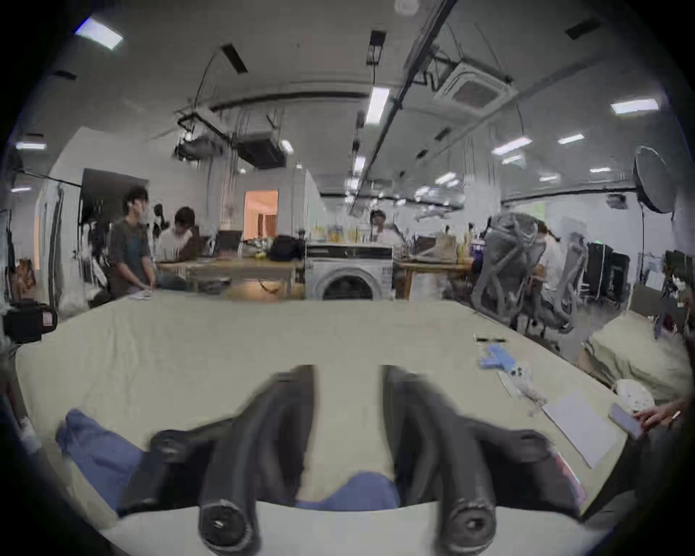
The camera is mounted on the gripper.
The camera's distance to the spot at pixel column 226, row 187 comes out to 5.09 m.
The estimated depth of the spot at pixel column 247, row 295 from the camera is 1.54 m.
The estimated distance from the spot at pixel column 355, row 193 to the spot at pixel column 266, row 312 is 7.49 m.
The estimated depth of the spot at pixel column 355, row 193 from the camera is 7.47 m.
